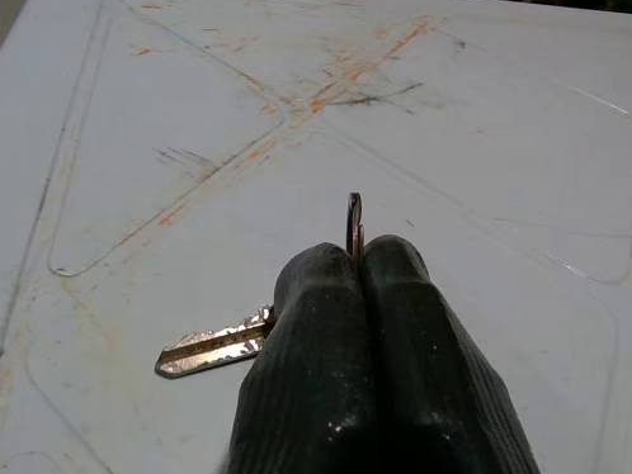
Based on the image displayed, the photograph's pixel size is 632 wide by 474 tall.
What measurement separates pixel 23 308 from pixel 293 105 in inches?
4.46

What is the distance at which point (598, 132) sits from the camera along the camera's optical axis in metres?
0.21

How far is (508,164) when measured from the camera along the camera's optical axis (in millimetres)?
181

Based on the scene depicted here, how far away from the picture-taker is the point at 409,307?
0.07 m

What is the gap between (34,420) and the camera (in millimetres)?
100

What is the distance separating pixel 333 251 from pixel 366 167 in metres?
0.09

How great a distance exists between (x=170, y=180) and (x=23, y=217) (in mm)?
39

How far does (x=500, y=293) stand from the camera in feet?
0.44

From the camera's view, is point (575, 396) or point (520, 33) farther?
point (520, 33)

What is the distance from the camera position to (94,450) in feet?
0.32

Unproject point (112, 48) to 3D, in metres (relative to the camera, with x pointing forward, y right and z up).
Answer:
(0.201, -0.079, 0.073)

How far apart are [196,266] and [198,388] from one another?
0.112 feet

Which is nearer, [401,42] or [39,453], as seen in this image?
[39,453]

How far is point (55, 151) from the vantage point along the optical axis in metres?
0.15

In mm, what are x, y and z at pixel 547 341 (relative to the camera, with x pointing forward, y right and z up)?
(125, 57, -26)

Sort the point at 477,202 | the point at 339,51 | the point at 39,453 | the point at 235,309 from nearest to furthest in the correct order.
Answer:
the point at 39,453 → the point at 235,309 → the point at 477,202 → the point at 339,51

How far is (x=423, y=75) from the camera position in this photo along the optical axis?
0.22 meters
